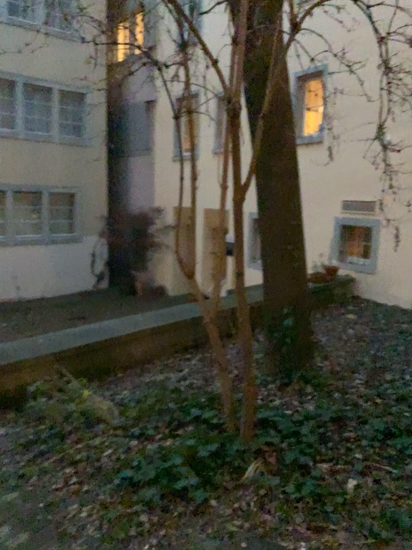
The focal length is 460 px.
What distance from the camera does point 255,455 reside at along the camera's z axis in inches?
98.6

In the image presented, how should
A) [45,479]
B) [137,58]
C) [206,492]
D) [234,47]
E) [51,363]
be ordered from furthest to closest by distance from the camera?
[51,363] → [137,58] → [45,479] → [206,492] → [234,47]

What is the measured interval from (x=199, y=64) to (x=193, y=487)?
2227 mm

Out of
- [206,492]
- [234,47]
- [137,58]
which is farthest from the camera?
[137,58]

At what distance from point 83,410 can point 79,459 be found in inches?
21.8

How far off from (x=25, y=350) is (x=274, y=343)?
202cm

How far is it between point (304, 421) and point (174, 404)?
3.05ft

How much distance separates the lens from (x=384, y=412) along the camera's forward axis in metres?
2.99

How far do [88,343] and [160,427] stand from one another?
4.71 ft

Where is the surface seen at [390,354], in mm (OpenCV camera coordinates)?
(1584, 730, 3930)

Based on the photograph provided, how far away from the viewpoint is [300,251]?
351 centimetres

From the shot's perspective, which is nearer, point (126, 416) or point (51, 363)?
point (126, 416)

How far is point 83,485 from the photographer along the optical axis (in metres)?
2.42

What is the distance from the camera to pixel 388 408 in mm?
3039

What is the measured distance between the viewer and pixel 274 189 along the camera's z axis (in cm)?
340

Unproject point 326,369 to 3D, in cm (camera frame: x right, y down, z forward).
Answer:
(84, 70, 319)

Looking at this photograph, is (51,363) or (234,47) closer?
(234,47)

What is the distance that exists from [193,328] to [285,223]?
179 centimetres

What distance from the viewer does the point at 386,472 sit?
2.47m

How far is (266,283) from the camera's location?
3.55m

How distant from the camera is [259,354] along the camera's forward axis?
11.6 feet

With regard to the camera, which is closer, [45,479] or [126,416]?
[45,479]

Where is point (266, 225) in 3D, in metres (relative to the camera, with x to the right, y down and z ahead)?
(0.46, -0.33, 3.47)
